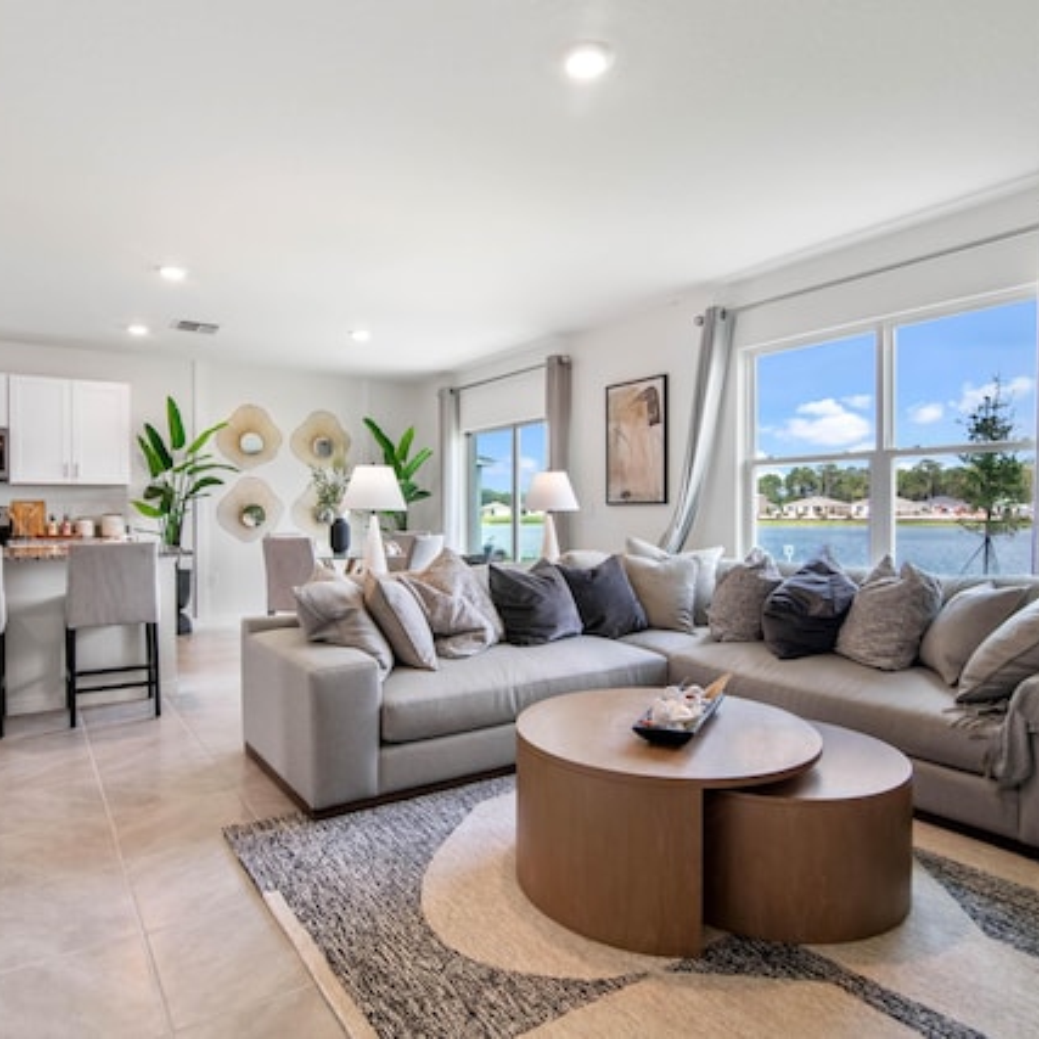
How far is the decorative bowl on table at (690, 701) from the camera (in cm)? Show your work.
Edge pixels: (653, 745), (726, 674)
Actual span ≈ 30.2 cm
Span in pixels = √((726 − 653)² + (745 − 674)²) = 102 px
Focal length ≈ 730 px
Distance = focal length × actual span ÷ span in pixels = 730 × 30.2 ÷ 102 = 216.1 cm
